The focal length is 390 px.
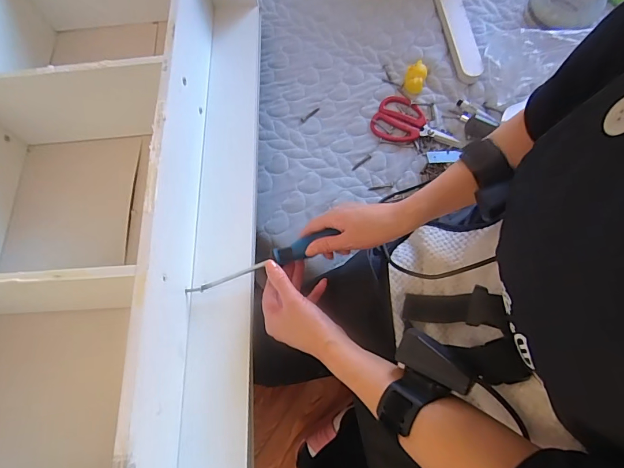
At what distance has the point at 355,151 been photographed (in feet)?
2.19

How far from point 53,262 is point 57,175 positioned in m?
0.13

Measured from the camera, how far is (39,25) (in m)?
0.69

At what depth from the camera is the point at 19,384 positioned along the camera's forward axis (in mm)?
524

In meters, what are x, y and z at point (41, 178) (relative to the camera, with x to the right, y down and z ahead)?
(-0.402, -0.082, 0.579)

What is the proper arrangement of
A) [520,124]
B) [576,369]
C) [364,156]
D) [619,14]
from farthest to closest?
[364,156], [520,124], [619,14], [576,369]

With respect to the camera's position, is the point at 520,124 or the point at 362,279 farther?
the point at 362,279

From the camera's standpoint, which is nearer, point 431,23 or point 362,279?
point 362,279

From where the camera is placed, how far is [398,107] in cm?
68.3

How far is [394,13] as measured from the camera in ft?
2.46

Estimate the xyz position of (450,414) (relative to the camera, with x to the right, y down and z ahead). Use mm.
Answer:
(117, 153, 329)

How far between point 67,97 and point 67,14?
0.843 feet

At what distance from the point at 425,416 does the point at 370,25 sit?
2.264ft

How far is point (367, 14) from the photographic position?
752 millimetres

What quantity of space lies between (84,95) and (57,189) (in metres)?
0.15

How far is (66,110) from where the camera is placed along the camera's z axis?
57.3 centimetres

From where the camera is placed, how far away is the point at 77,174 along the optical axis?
607 millimetres

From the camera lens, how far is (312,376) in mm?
536

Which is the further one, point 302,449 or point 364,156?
point 302,449

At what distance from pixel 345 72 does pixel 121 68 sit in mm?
381

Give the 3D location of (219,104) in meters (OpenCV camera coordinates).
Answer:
(-0.193, -0.270, 0.813)

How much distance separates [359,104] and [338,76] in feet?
0.23

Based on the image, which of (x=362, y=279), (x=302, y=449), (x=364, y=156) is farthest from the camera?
(x=302, y=449)
